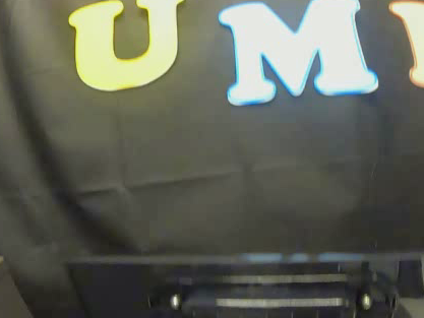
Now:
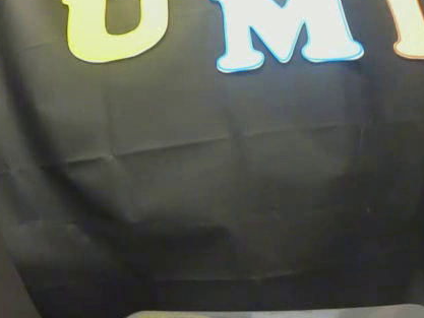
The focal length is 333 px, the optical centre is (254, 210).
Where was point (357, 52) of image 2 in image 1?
[371, 83]
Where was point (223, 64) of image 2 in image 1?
[233, 95]
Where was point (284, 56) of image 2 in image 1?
[296, 88]
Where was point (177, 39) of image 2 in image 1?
[187, 66]
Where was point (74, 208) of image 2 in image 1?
[87, 235]
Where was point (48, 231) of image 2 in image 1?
[61, 255]
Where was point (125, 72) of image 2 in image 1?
[135, 101]
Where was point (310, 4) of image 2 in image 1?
[324, 30]
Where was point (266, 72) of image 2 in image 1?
[278, 105]
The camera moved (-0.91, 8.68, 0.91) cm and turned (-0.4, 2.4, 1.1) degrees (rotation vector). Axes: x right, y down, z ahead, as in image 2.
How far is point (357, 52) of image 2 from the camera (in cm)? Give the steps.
Match in image 1: (371, 83)
Lens distortion: too large to triangulate
Estimated depth: about 70.4 cm
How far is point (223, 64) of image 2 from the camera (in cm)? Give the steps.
Match in image 1: (233, 95)
Lens distortion: too large to triangulate
Estimated depth: about 72.3 cm
